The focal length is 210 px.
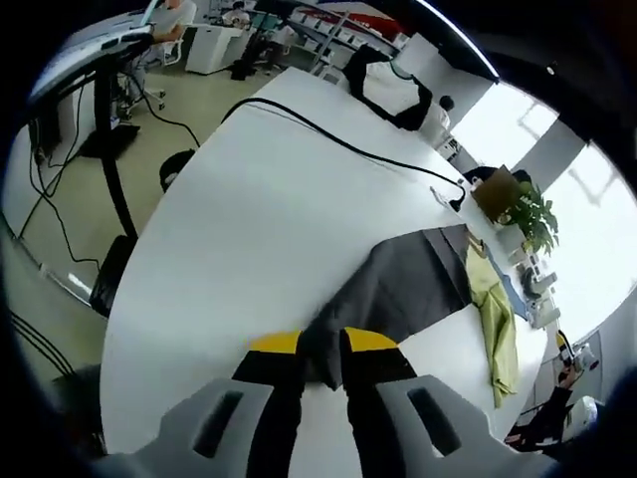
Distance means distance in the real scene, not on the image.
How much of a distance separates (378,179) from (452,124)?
14.320 ft

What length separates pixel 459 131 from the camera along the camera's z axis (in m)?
3.016

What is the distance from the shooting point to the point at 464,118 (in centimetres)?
289.8

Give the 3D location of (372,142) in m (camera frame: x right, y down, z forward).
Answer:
(0.107, -0.211, 0.429)

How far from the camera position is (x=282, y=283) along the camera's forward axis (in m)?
0.146

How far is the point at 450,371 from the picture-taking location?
0.170 metres

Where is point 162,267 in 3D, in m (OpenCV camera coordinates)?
(-0.106, 0.020, 0.105)

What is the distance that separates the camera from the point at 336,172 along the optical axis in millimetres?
270

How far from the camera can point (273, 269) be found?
0.148 m

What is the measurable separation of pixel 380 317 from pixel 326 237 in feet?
0.282

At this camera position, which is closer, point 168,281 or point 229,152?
point 168,281

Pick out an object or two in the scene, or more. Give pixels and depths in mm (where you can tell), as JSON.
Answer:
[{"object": "white table", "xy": [259, 230], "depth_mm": 161}, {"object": "dark grey garment", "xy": [398, 284], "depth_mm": 190}, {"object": "yellow-green garment", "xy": [493, 319]}, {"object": "black cable", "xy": [351, 148]}]

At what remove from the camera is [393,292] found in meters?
0.179

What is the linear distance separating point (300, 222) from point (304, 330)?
0.309 ft

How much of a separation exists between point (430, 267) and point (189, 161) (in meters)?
0.290

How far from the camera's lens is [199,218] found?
139 millimetres

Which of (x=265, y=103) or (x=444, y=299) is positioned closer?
(x=444, y=299)

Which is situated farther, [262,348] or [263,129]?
[263,129]
